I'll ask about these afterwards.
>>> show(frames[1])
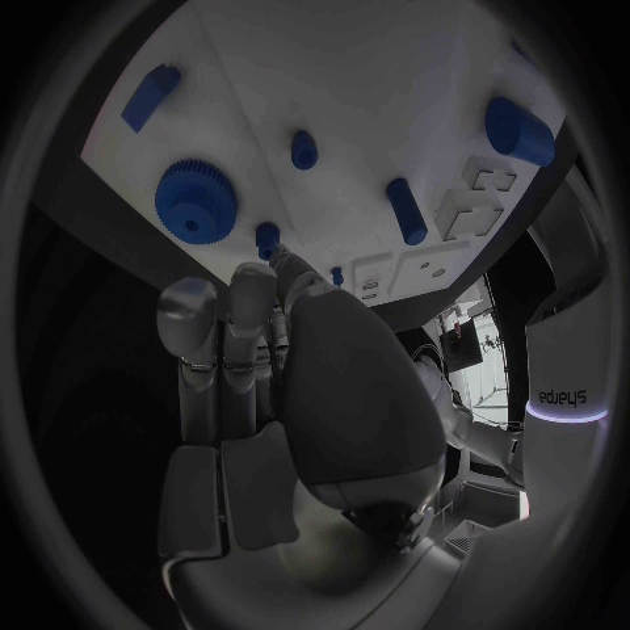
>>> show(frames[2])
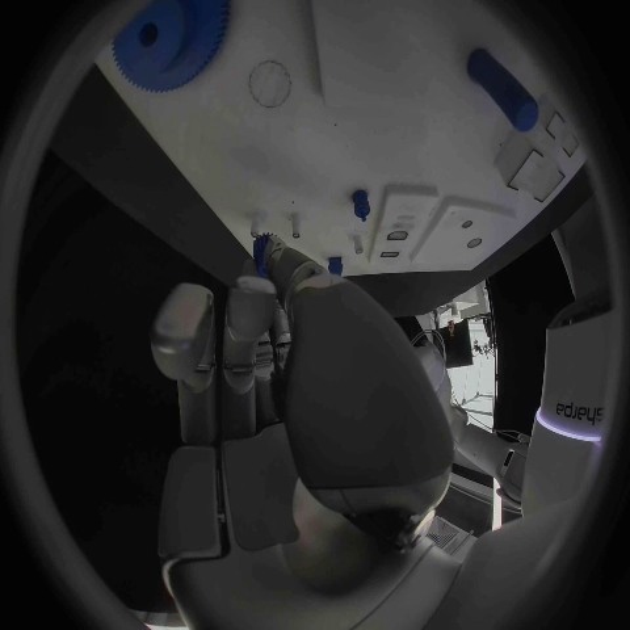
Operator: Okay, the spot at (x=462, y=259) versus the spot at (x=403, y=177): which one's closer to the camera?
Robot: spot at (x=403, y=177)
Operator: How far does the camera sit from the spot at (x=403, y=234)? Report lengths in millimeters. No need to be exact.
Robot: 176
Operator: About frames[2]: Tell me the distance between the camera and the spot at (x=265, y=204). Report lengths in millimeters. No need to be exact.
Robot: 148
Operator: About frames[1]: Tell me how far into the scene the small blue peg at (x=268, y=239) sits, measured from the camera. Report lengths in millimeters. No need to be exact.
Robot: 140
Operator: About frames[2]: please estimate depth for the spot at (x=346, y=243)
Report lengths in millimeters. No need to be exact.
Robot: 212
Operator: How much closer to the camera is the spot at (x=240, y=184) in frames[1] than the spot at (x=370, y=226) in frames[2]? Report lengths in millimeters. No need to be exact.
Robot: 73
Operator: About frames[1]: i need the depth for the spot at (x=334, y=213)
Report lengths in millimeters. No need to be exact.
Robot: 125
